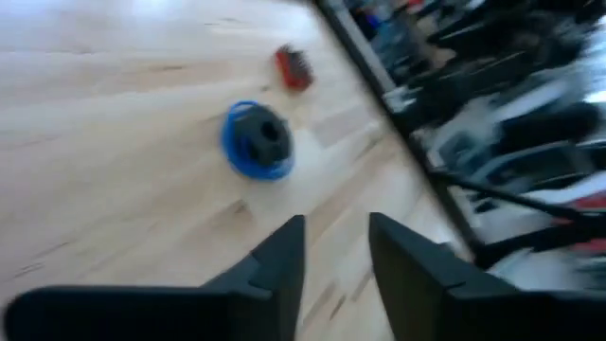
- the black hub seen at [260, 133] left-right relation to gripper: Left.
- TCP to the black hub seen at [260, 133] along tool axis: 9 inches.
